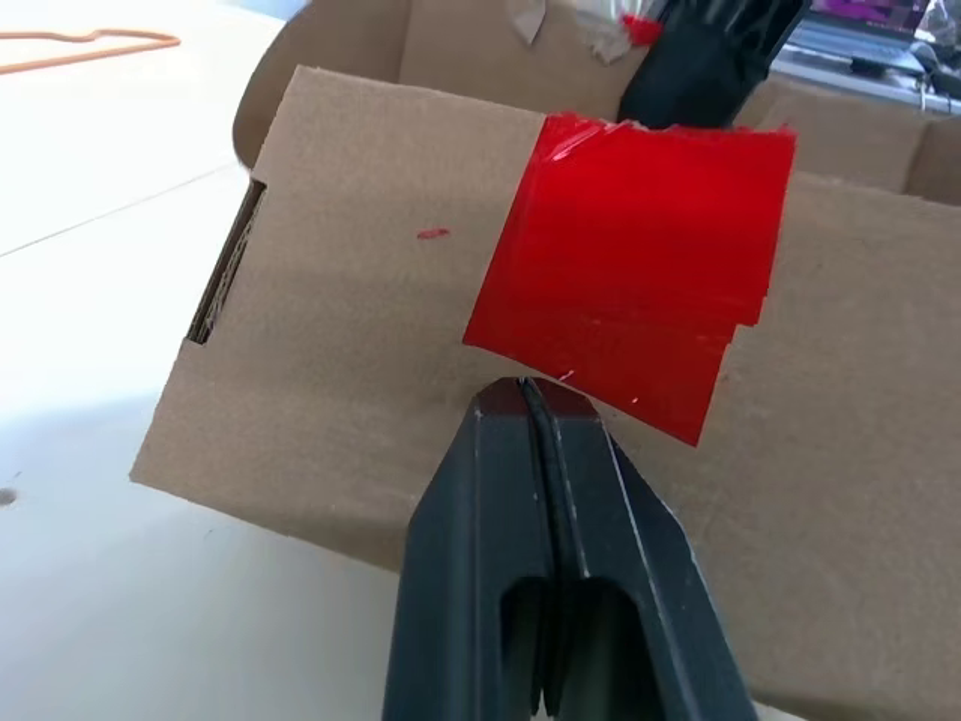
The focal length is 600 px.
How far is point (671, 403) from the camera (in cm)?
9.6
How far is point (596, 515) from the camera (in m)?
0.063
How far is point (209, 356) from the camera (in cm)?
10.4
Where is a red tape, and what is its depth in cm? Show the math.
Position in the image: (632, 262)
Endpoints: (513, 205), (763, 297)
Size in the image = sqrt((763 - 513)^2 + (297 - 205)^2) = 266 px
Real size: about 4.4 cm
Depth = focal length * real size / size in the image = 600 * 4.4 / 266 = 9.9 cm
